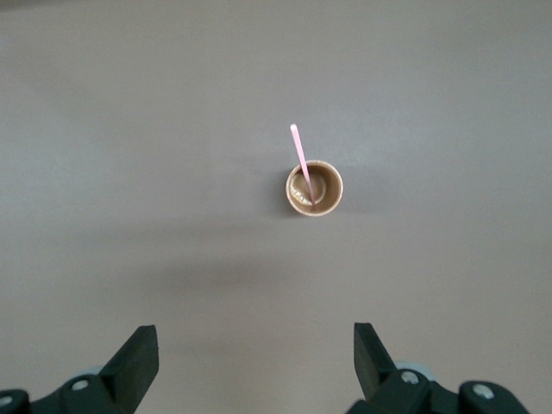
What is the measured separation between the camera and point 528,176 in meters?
0.594

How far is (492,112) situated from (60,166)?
0.786 metres

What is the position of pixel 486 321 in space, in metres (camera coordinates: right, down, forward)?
(0.390, 0.211, 0.619)

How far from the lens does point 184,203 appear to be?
61.1 centimetres

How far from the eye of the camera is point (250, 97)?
59.3 cm

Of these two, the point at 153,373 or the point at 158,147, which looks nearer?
the point at 153,373

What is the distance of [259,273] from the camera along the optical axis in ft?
2.034

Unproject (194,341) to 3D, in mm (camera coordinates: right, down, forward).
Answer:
(-159, 253, 633)

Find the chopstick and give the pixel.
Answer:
(300, 153)

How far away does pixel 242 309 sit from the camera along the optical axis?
0.626m

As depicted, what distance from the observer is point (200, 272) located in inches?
24.46

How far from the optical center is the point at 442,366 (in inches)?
24.69

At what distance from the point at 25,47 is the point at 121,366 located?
27.90 inches

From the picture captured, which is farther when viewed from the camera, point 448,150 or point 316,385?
point 316,385

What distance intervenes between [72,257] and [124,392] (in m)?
0.604

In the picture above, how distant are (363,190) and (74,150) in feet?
1.746

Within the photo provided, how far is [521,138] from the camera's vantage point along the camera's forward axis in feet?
1.933
